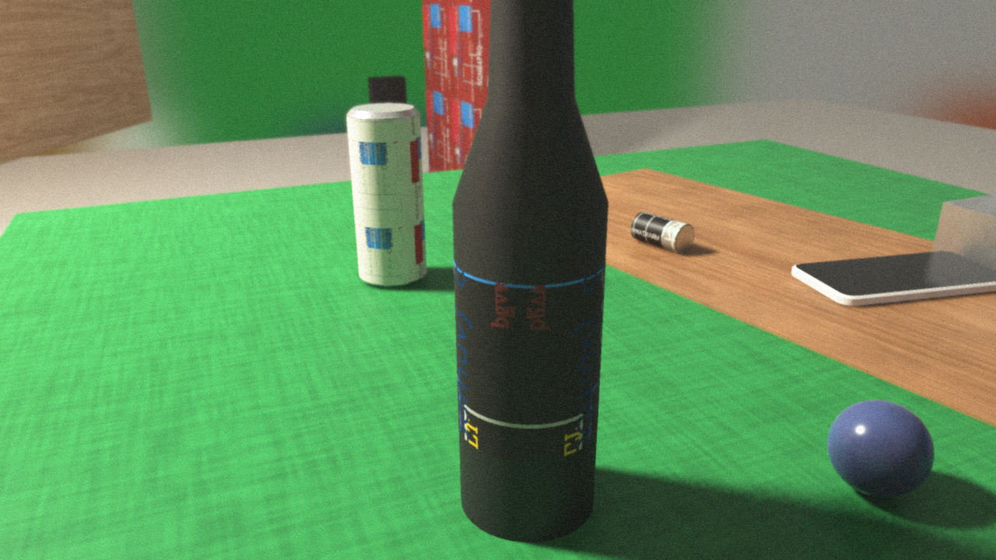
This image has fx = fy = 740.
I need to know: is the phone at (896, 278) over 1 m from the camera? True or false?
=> false
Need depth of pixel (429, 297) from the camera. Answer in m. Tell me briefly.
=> 0.556 m from the camera.
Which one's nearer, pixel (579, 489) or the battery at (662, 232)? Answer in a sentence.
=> That's pixel (579, 489).
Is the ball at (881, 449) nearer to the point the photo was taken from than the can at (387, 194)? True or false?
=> true
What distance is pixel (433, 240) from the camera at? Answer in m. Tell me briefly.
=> About 0.682 m from the camera.
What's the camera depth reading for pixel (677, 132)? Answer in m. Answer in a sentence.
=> That's 4.883 m.
